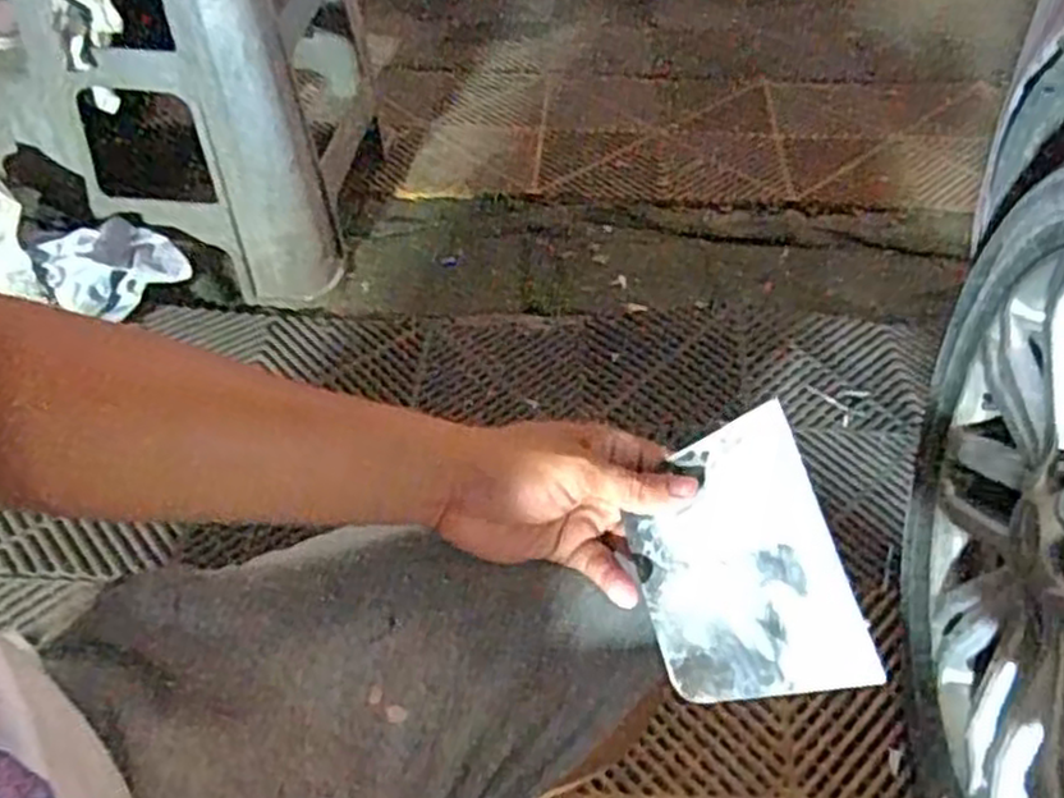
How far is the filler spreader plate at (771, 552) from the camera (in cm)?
47.1
